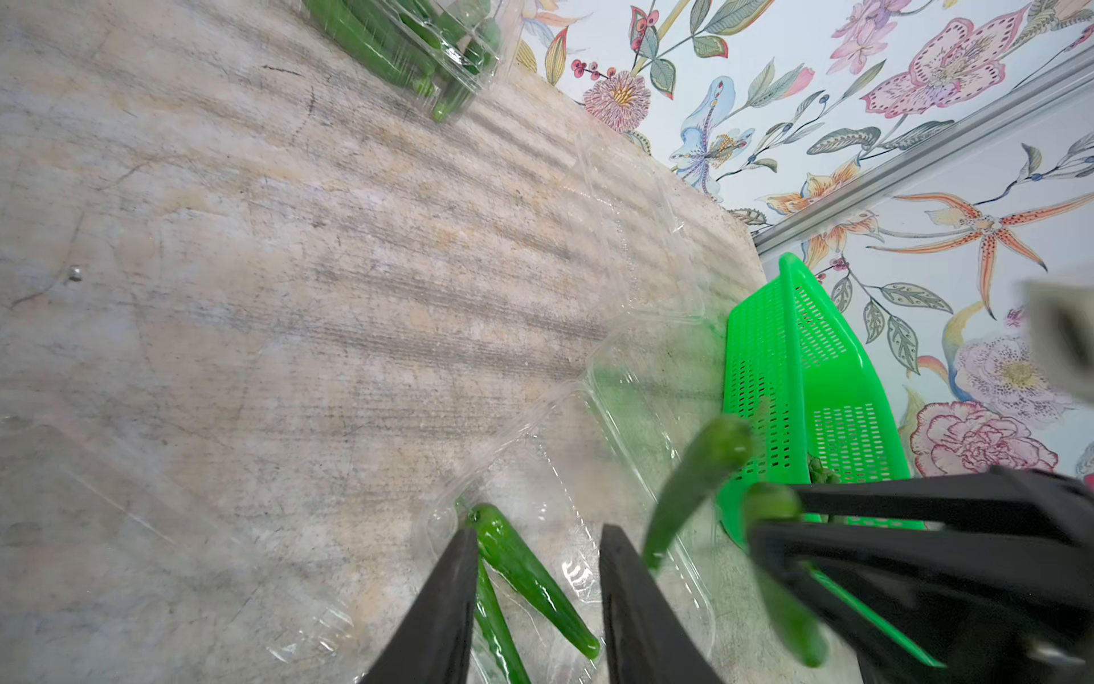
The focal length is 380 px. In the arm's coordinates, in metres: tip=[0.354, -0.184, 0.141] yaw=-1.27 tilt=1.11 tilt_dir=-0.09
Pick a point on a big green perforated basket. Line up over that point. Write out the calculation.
Big green perforated basket: at (795, 354)
Going straight down, the gripper lands at: (376, 555)
Gap right in the picture ≈ 0.317 m
Gap up in the picture ≈ 0.153 m
Picture right, in the arm's axes = (cos(yaw), sin(yaw)) = (cos(-1.27), sin(-1.27)) = (0.296, -0.955)
Picture up, in the arm's axes = (-sin(yaw), cos(yaw)) = (0.955, 0.296)
Move = gap right · picture right + gap up · picture up = 0.317 · (0.296, -0.955) + 0.153 · (0.955, 0.296) = (0.240, -0.257) m
Target = tip + move = (0.354, -0.184) + (0.240, -0.257) = (0.594, -0.441) m
Length of the move = √(0.240² + (-0.257)²) = 0.352 m
Lined up already (within 0.02 m)? 0.352 ≥ 0.02, so no
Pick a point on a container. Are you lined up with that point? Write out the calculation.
Container: at (439, 48)
Going straight down, the gripper lands at: (376, 555)
Gap right in the picture ≈ -0.034 m, after correcting for the viewing angle (in raw pixels, the point is right of the landing spot)
Gap up in the picture ≈ 0.296 m
Picture right, in the arm's axes = (cos(yaw), sin(yaw)) = (cos(-1.27), sin(-1.27)) = (0.296, -0.955)
Picture up, in the arm's axes = (-sin(yaw), cos(yaw)) = (0.955, 0.296)
Move = gap right · picture right + gap up · picture up = -0.034 · (0.296, -0.955) + 0.296 · (0.955, 0.296) = (0.273, 0.120) m
Target = tip + move = (0.354, -0.184) + (0.273, 0.120) = (0.627, -0.064) m
Length of the move = √(0.273² + 0.120²) = 0.298 m
Lined up (within 0.02 m)? 0.298 ≥ 0.02, so no
